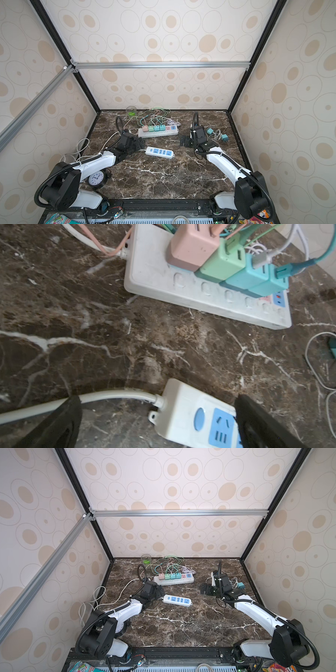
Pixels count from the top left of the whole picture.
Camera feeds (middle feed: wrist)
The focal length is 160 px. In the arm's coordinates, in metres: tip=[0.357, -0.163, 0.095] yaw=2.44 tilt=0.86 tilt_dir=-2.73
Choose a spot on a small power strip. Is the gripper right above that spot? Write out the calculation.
Small power strip: at (190, 418)
Where the gripper would land: (123, 387)
Error right in the picture ≈ 0.063 m
Error up in the picture ≈ -0.029 m
Picture right, in the arm's axes = (cos(yaw), sin(yaw)) = (cos(2.44), sin(2.44)) = (-0.764, 0.645)
Picture up, in the arm's axes = (-sin(yaw), cos(yaw)) = (-0.645, -0.764)
Move = error right · picture right + error up · picture up = 0.063 · (-0.764, 0.645) + (-0.029) · (-0.645, -0.764) = (-0.029, 0.063) m
New position = tip + move = (0.357, -0.163) + (-0.029, 0.063) = (0.328, -0.100) m
Distance to move = √((-0.029)² + 0.063²) = 0.069 m
Lined up (within 0.02 m)? 0.069 ≥ 0.02, so no
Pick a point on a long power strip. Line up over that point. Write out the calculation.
Long power strip: at (154, 273)
Where the gripper would land: (123, 387)
Error right in the picture ≈ 0.019 m
Error up in the picture ≈ 0.111 m
Picture right, in the arm's axes = (cos(yaw), sin(yaw)) = (cos(2.44), sin(2.44)) = (-0.764, 0.645)
Picture up, in the arm's axes = (-sin(yaw), cos(yaw)) = (-0.645, -0.764)
Move = error right · picture right + error up · picture up = 0.019 · (-0.764, 0.645) + 0.111 · (-0.645, -0.764) = (-0.086, -0.073) m
New position = tip + move = (0.357, -0.163) + (-0.086, -0.073) = (0.271, -0.236) m
Distance to move = √((-0.086)² + (-0.073)²) = 0.113 m
Lined up to begin with (within 0.02 m)? 0.113 ≥ 0.02, so no
